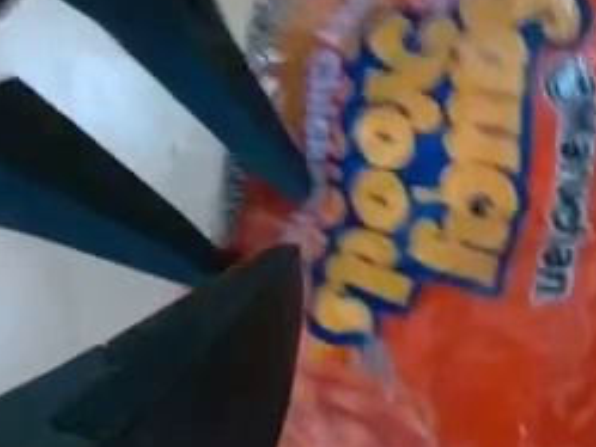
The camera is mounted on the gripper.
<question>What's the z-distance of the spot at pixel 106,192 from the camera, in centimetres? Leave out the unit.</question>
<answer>18.0</answer>
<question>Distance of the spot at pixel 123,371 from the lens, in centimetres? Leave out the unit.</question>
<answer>7.3</answer>
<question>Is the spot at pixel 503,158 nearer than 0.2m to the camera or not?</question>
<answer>yes</answer>
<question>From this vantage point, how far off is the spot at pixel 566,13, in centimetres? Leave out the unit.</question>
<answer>14.3</answer>
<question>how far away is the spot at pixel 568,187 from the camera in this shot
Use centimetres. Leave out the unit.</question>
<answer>14.1</answer>
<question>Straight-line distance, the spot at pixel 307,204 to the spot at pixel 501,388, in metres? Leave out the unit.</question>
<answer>0.057</answer>
